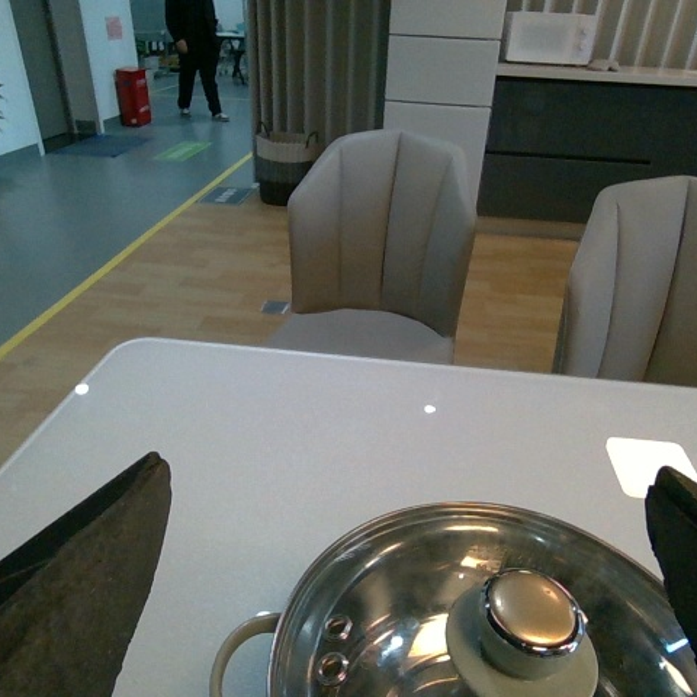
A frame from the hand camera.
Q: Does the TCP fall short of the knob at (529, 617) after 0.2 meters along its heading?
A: No.
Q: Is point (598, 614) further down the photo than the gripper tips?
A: Yes.
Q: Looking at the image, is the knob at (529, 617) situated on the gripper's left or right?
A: Right.
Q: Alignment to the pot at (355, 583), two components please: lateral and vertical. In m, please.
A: Left by 0.007 meters, then down by 0.218 meters.
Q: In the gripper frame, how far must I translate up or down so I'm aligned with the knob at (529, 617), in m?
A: Down by 0.160 meters.
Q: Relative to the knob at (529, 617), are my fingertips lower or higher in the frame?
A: Higher.
